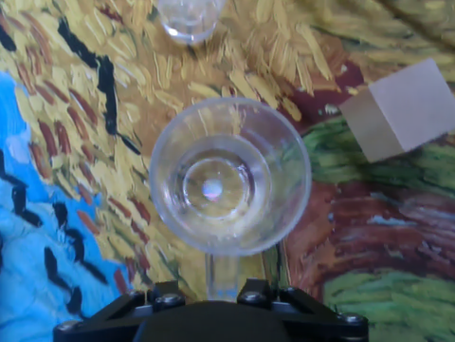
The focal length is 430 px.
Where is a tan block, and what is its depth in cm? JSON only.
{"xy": [407, 110], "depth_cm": 32.5}
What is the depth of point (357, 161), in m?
0.376
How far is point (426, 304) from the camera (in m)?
0.367
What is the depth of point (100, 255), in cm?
34.4
